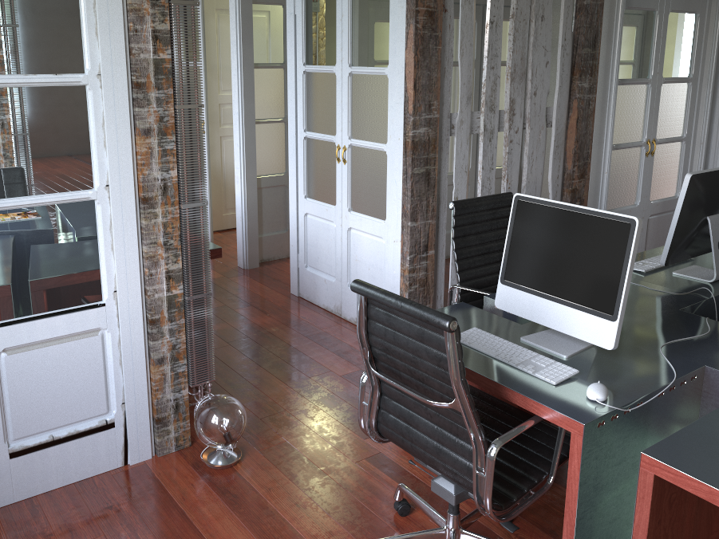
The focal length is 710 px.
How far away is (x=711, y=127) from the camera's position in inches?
200

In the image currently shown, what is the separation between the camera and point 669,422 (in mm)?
2217

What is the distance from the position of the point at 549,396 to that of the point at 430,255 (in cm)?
166

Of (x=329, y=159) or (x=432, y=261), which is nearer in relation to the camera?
(x=432, y=261)

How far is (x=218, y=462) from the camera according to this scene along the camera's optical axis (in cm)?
301

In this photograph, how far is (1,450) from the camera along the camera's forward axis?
2.69 metres

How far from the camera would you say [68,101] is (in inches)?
99.4

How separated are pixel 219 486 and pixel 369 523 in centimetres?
63

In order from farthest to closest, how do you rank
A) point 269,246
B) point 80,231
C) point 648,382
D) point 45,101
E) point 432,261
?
point 269,246 → point 432,261 → point 80,231 → point 45,101 → point 648,382

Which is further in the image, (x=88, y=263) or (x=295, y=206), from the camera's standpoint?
(x=295, y=206)

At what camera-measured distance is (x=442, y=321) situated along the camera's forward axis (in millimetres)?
1862

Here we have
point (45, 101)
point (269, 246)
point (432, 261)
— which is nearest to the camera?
point (45, 101)

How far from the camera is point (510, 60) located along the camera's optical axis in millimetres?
3744

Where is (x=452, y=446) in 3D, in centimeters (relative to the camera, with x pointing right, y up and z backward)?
(27, -52, -212)

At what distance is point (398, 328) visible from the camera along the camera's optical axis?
81.9 inches

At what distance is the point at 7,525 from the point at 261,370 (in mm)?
1519

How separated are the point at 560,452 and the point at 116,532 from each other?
1599 millimetres

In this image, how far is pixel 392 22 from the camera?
376 cm

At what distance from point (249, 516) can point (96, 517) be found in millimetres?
572

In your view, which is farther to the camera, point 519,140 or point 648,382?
point 519,140

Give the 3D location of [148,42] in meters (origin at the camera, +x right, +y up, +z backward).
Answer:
(-0.80, 0.86, -2.61)

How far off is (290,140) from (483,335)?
2.73m

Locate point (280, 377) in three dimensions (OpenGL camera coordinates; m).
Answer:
(-0.42, -0.58, -3.83)
